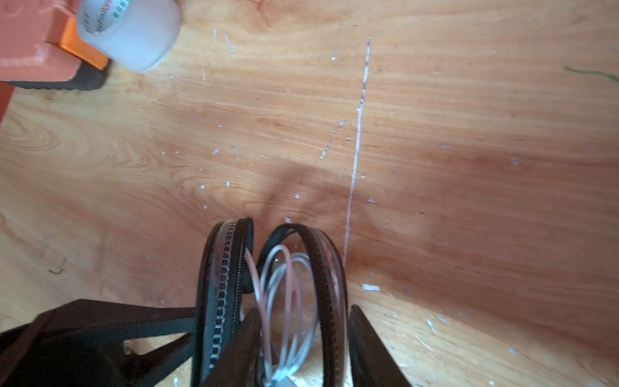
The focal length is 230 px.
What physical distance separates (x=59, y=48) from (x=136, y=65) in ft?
0.25

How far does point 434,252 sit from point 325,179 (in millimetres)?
83

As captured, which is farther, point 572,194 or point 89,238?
point 89,238

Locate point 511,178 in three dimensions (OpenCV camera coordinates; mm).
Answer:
(118, -8, 135)

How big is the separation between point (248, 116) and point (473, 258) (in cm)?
19.2

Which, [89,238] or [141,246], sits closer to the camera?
[141,246]

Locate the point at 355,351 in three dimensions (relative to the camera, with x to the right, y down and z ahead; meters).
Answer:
(0.017, 0.054, 0.085)

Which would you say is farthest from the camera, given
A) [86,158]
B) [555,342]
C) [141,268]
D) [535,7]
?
[86,158]

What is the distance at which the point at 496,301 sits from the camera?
0.421 ft

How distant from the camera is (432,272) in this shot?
140mm

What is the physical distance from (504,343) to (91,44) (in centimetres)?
41.0

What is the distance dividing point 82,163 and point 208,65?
0.20 metres

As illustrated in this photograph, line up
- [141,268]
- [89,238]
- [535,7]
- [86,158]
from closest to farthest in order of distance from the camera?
[535,7]
[141,268]
[89,238]
[86,158]

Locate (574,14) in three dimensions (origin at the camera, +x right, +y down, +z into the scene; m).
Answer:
(0.159, -0.100, 0.138)

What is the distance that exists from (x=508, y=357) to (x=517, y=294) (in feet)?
0.10

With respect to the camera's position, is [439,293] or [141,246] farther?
[141,246]

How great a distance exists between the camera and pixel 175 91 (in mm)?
238

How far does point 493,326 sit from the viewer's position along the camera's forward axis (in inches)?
5.01

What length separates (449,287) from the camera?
13.6cm

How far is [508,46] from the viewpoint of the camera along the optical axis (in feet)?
0.48

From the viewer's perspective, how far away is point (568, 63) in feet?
0.44

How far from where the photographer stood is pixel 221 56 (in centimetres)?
22.5

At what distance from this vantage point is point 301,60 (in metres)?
0.19
